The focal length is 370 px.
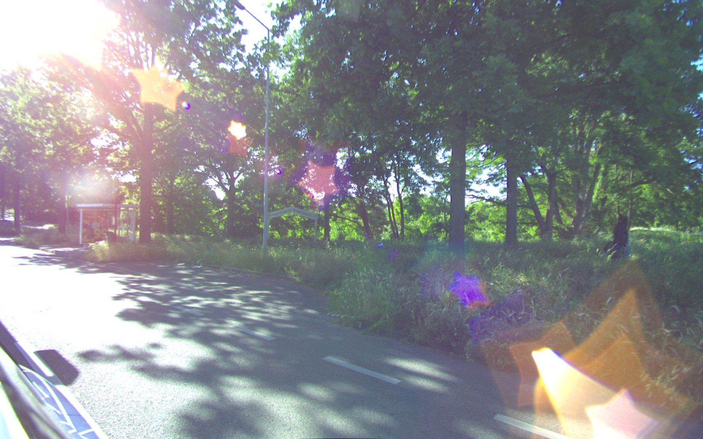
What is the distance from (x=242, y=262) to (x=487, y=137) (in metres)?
7.87

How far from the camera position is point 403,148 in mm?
12922

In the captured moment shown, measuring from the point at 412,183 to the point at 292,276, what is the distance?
1477 cm

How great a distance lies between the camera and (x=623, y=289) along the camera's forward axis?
4.95m

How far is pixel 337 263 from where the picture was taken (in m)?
9.07

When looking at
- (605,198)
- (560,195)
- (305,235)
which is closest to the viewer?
(560,195)

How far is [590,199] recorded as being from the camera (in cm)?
2637

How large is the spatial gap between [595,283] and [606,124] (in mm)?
2697

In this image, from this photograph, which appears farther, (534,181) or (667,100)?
(534,181)

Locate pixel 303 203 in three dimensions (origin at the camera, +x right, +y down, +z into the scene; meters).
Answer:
(-3.90, -1.28, 33.73)

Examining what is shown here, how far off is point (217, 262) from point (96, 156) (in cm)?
2534

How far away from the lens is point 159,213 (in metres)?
34.6

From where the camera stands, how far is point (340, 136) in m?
5.78

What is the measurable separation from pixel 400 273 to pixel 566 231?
71.0ft

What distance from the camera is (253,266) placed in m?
11.1

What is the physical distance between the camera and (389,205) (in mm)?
23838

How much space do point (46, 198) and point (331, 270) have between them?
42.5m

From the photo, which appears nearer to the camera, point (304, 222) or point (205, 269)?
point (205, 269)

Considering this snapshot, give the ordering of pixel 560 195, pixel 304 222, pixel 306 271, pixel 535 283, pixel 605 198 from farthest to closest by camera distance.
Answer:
pixel 605 198
pixel 304 222
pixel 560 195
pixel 306 271
pixel 535 283

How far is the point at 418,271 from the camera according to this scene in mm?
7244

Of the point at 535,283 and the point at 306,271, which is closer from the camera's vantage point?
the point at 535,283

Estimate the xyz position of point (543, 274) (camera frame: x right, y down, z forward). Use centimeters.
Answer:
(370, 102, 684)

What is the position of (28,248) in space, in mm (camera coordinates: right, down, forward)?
(-19795, 1827, 22798)
